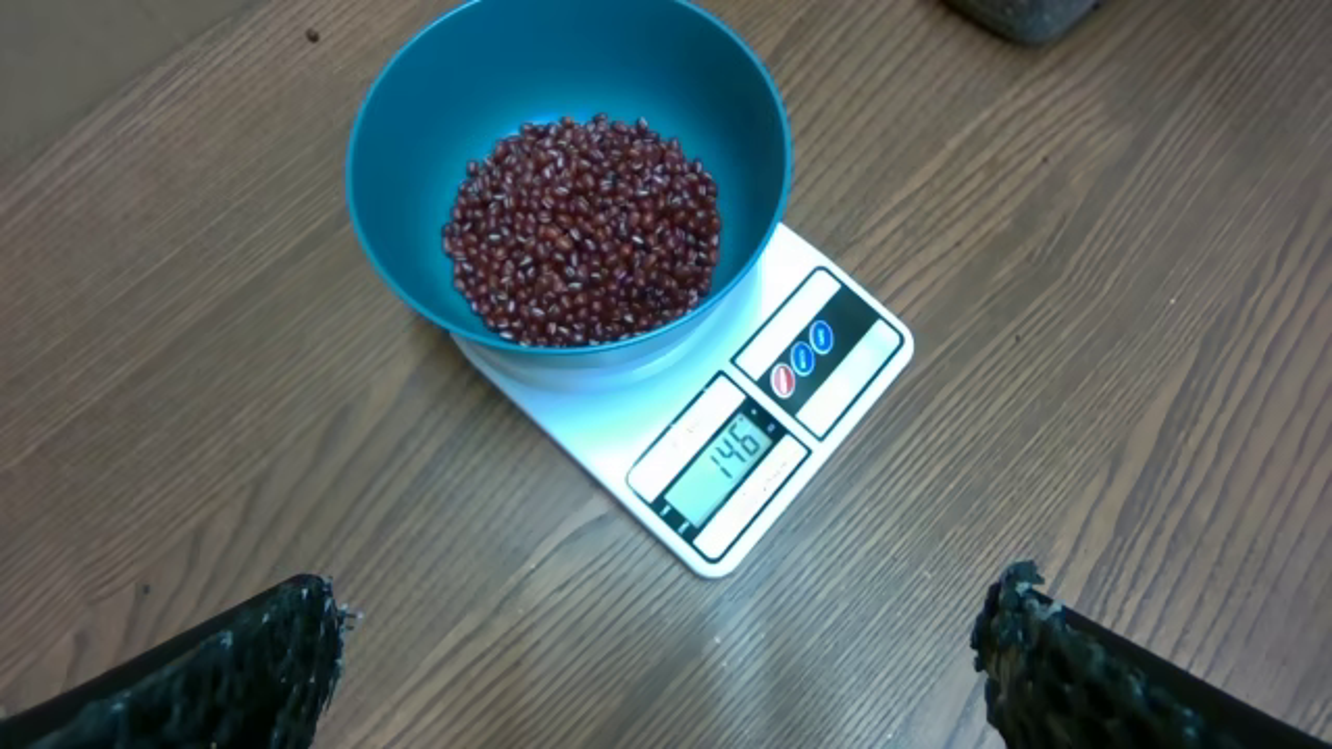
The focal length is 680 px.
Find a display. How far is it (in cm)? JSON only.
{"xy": [737, 448], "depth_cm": 30.3}
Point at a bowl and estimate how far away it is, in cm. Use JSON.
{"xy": [521, 61], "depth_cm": 30.2}
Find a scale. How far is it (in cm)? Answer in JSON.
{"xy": [704, 417], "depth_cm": 30.5}
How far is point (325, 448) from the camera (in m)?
0.323
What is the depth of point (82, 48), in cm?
40.2
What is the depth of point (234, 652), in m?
0.074
